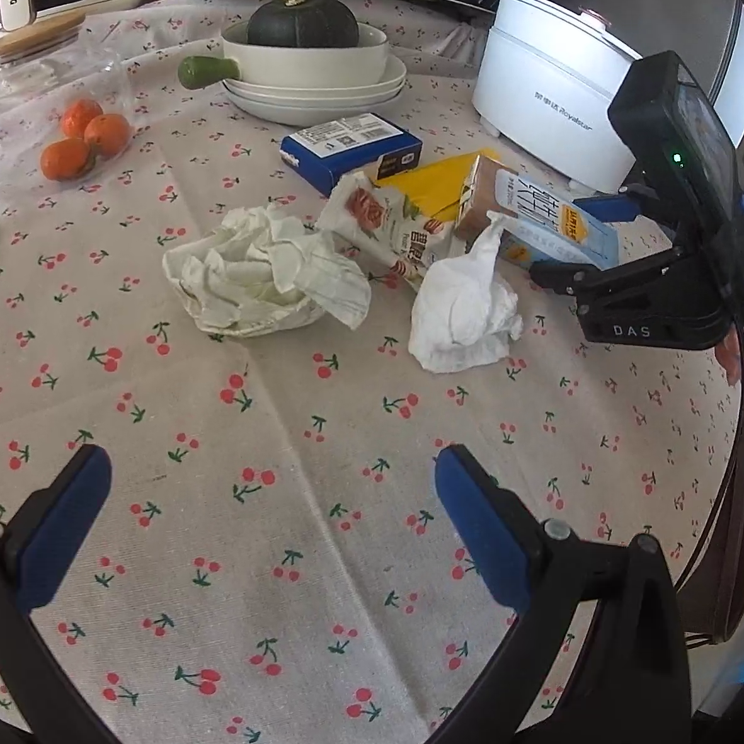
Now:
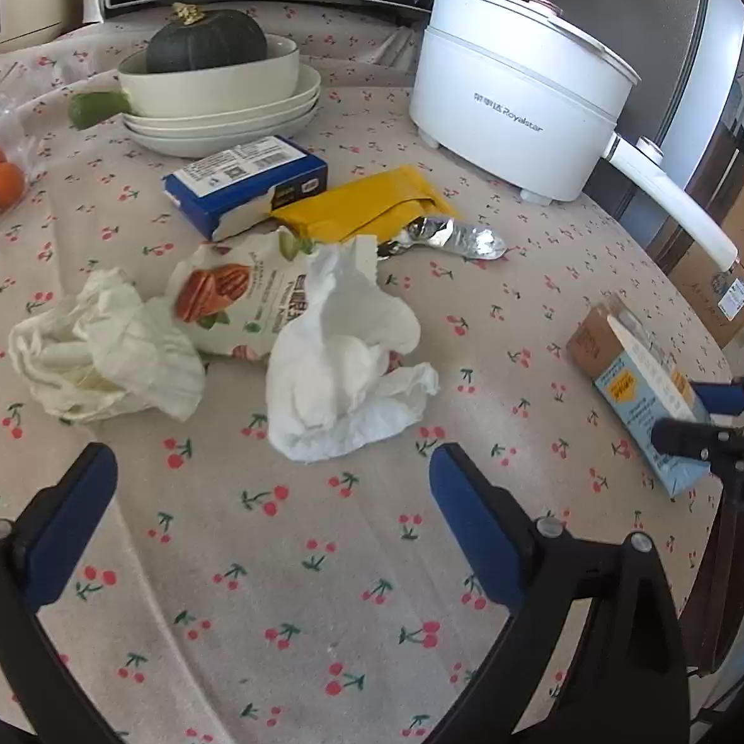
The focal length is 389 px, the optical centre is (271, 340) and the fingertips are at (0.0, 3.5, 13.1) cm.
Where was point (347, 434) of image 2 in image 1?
[464, 356]
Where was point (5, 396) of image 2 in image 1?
[147, 316]
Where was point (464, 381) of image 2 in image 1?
[538, 325]
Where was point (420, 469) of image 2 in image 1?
[511, 389]
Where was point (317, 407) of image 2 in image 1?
[469, 325]
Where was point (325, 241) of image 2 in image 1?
[425, 212]
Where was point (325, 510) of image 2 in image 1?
[447, 415]
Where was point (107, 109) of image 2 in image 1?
[216, 73]
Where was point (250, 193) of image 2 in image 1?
[364, 158]
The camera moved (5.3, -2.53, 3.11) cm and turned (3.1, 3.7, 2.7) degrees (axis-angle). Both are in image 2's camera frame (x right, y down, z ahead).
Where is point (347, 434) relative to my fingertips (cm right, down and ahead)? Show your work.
Same point in image 1: (464, 356)
Lens distortion: too large to triangulate
Estimated depth ≈ 15.1 cm
Right of the camera ≈ 3.0 cm
Down from the camera ≈ 3.8 cm
Offset = (right, down, depth) − fingertips = (3.0, 3.8, 15.1) − (0.0, 3.5, 13.1) = (3.0, 0.3, 2.0) cm
Would closing now pinch that exact spot? no
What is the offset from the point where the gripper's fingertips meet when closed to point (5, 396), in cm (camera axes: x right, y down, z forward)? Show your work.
Same point in image 1: (147, 316)
Lens distortion: too large to triangulate
Estimated depth ≈ 15.4 cm
Right of the camera ≈ -12.9 cm
Down from the camera ≈ 2.7 cm
Offset = (right, down, depth) − fingertips = (-12.9, 2.7, 15.4) − (0.0, 3.5, 13.1) = (-12.9, -0.8, 2.3) cm
Would closing now pinch that exact spot? no
